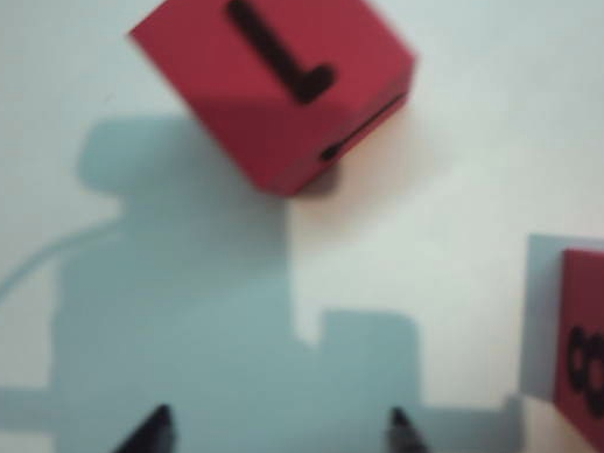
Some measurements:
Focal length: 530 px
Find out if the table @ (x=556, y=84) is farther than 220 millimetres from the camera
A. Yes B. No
B
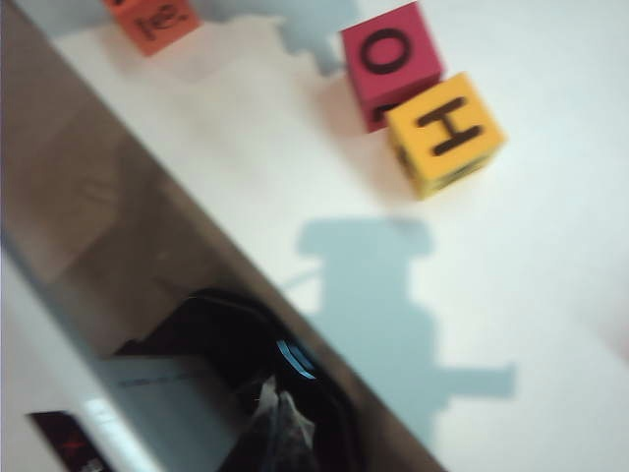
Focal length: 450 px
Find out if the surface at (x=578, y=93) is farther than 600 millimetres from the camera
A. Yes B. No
B
